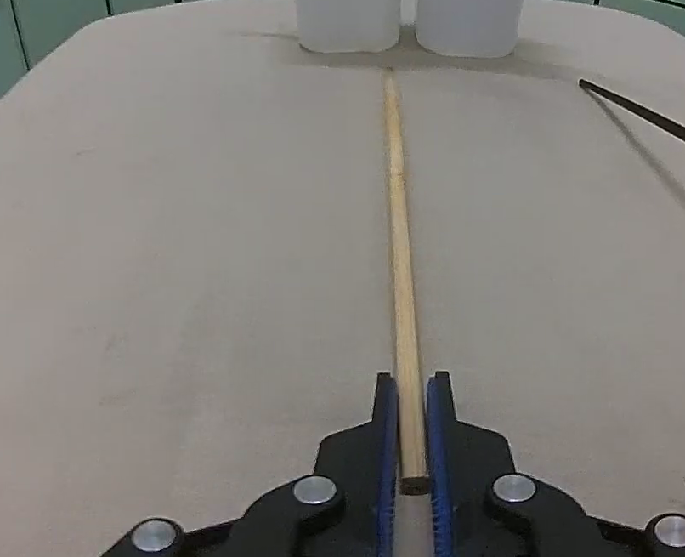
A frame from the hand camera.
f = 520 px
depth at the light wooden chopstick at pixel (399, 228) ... 178 millimeters.
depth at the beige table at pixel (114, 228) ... 190 millimeters.
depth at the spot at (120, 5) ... 1613 millimeters.
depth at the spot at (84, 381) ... 140 millimeters.
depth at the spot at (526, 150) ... 216 millimeters.
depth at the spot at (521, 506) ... 71 millimeters.
